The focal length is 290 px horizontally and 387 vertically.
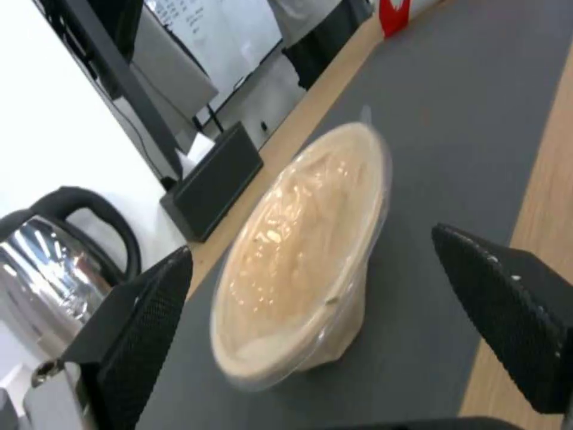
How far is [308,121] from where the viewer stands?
2.184 feet

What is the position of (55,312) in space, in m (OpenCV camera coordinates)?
(-0.359, 0.109, 0.442)

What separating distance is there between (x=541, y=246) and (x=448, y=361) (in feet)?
0.252

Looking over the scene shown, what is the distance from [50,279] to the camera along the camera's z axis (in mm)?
443

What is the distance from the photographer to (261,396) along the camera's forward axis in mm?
237

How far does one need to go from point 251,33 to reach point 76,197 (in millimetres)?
2582

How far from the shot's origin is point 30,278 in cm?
43.1

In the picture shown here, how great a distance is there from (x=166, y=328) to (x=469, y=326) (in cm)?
16.4

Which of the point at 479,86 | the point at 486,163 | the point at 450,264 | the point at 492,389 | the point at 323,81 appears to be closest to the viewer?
the point at 450,264

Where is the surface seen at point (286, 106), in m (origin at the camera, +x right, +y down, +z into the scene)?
(-0.008, -0.888, 3.075)

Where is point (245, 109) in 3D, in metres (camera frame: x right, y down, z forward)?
(-0.419, -0.799, 2.854)

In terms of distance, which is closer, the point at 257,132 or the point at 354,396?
the point at 354,396

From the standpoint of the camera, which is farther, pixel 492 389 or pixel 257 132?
pixel 257 132

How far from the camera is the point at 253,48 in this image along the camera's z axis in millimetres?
2771

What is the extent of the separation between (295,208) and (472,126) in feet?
0.588

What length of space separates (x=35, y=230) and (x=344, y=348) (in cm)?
50.2

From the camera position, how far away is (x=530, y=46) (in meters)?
0.294

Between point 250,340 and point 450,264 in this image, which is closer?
point 450,264

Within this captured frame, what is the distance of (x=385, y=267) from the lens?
0.239 m

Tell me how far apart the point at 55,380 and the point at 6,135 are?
2.142 ft

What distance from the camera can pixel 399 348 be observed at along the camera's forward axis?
0.188 m

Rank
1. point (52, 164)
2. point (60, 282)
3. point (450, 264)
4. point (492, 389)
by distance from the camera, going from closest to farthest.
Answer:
point (450, 264), point (492, 389), point (60, 282), point (52, 164)

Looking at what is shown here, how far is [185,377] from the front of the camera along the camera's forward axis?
32.4cm
